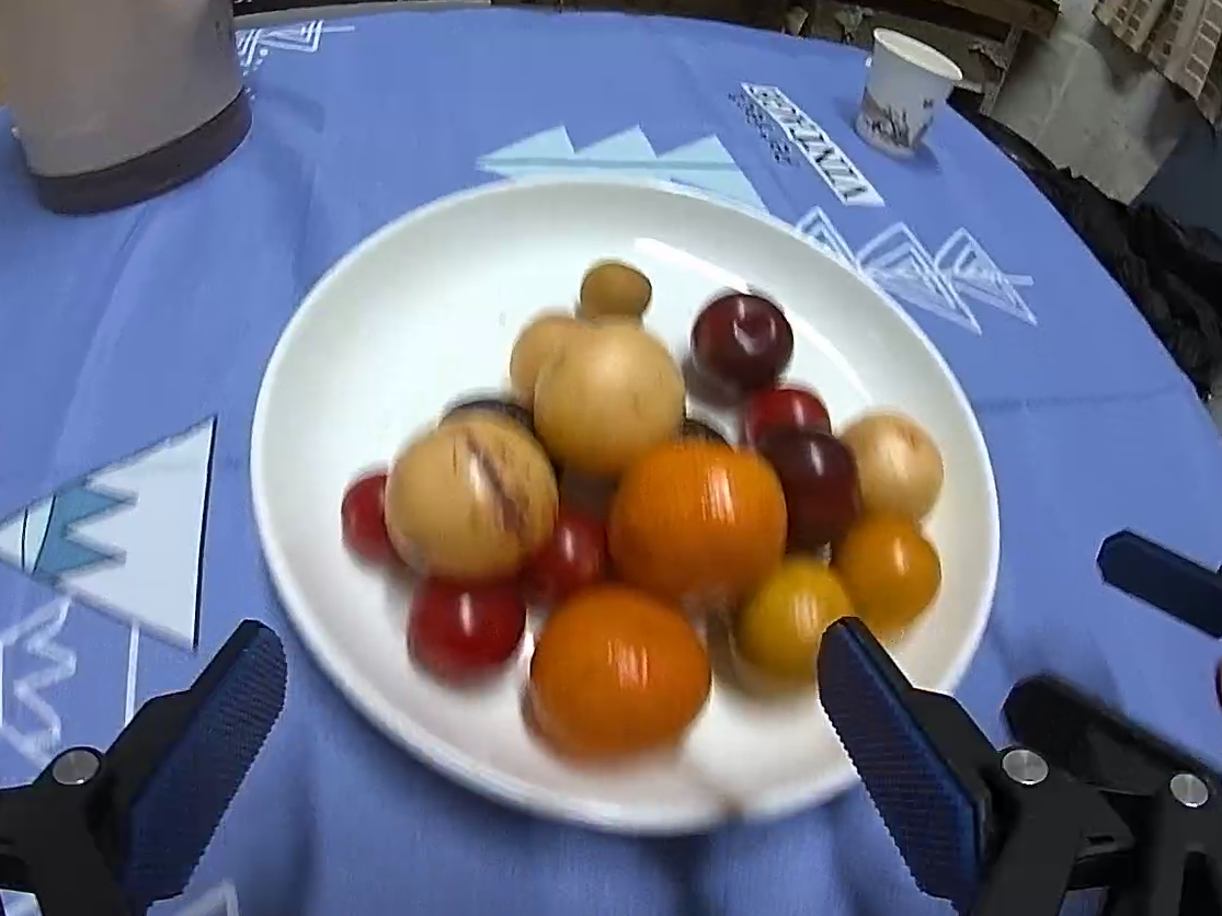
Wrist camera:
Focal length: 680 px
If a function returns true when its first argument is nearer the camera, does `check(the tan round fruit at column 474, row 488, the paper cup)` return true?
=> yes
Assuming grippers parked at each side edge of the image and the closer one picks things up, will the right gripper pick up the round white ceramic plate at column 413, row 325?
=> no
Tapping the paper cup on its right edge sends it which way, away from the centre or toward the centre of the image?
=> toward the centre
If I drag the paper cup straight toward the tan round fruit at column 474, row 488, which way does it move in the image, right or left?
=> left
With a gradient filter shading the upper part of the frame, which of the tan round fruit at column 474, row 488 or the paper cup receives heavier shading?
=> the paper cup
